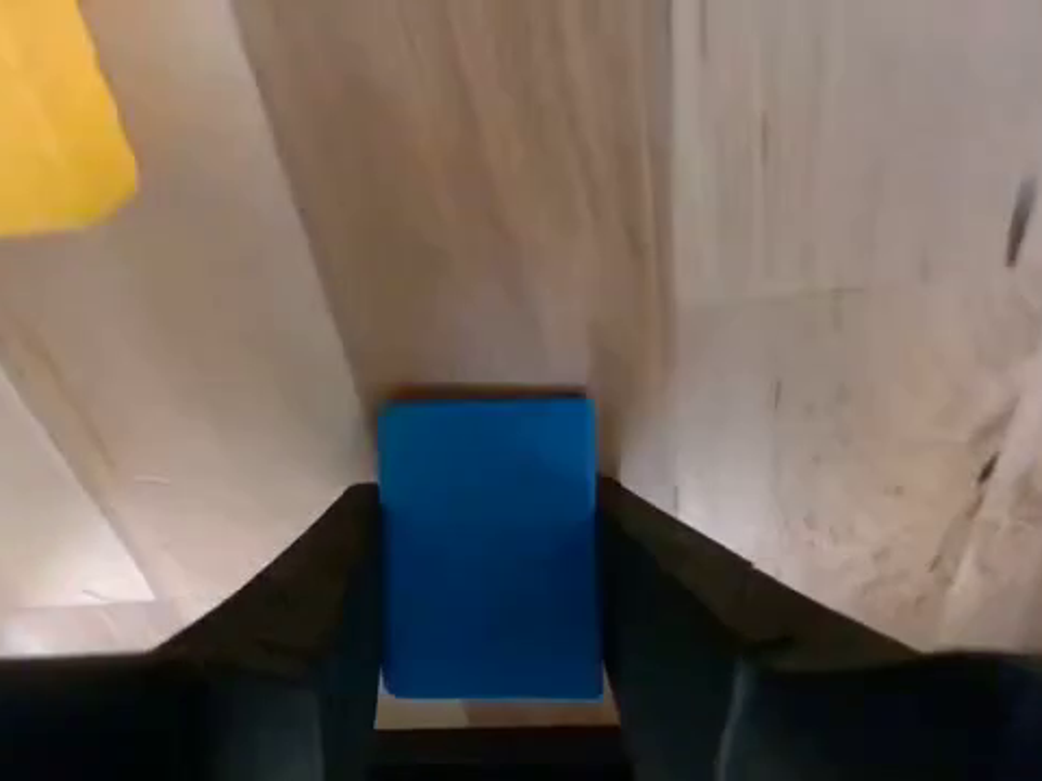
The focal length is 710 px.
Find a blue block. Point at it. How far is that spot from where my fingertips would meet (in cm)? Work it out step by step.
Where the fingertips would meet: at (495, 513), depth ≈ 10.9 cm
Blue block: at (487, 463), depth ≈ 9.4 cm
Ahead = object depth − fingertip depth = 9.4 − 10.9 = -1.5 cm
Right of the fingertips ≈ -0.3 cm
Down from the fingertips ≈ -0.9 cm
Straight-line distance = √(ahead² + right² + down²) = √((-1.5)² + (-0.3)² + (-0.9)²) = 1.8 cm
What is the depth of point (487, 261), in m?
0.09
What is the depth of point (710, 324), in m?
0.09
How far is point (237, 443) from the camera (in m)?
0.11
